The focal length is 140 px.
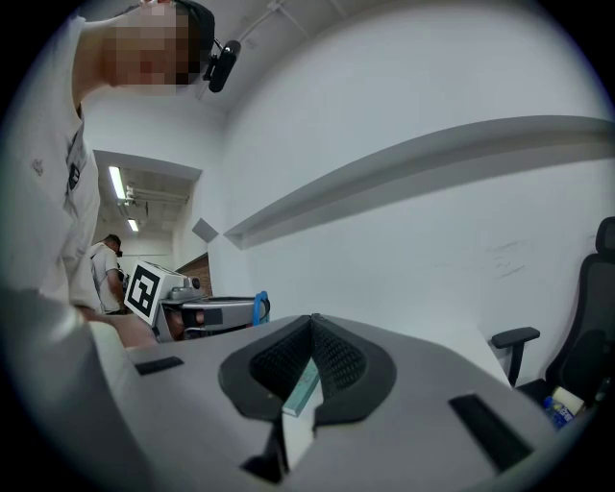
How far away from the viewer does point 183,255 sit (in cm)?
241.6

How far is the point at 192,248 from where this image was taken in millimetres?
1892

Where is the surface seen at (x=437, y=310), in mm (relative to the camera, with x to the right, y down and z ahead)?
(485, 250, 412)

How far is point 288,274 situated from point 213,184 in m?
0.989

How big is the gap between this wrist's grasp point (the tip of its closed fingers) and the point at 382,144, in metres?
0.539

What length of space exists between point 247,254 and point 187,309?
1001 mm

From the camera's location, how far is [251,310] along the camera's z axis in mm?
166

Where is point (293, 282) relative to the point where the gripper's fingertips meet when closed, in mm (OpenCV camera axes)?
(-80, 161, 704)

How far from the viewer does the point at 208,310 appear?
5.62 inches

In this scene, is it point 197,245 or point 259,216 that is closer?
point 259,216

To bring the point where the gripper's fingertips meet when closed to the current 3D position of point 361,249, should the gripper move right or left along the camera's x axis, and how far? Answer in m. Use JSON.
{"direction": "right", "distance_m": 0.231}

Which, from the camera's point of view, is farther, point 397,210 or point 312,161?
point 312,161

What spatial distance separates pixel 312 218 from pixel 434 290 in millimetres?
621

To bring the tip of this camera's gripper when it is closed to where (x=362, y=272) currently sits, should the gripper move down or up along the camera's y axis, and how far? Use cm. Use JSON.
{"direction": "down", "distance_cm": 6.6}

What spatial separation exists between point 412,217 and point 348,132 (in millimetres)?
406

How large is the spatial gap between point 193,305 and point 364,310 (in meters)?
0.622

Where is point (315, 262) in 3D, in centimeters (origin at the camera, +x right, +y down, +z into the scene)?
(3.4, 9.2, 72.5)

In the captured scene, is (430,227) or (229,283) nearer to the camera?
(430,227)

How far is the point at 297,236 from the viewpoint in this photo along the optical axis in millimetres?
791

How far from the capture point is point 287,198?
26.35 inches

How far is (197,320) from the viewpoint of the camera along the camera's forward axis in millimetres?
139

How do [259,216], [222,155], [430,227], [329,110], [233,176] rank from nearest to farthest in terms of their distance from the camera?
[430,227] < [329,110] < [259,216] < [233,176] < [222,155]

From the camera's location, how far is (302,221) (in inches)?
30.34

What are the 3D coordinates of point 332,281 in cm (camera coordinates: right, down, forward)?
(11.0, 17.4, 67.3)

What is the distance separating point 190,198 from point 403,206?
303.5 centimetres

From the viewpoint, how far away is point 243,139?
0.929 meters

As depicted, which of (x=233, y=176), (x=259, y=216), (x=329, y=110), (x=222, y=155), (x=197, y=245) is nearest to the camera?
(x=329, y=110)
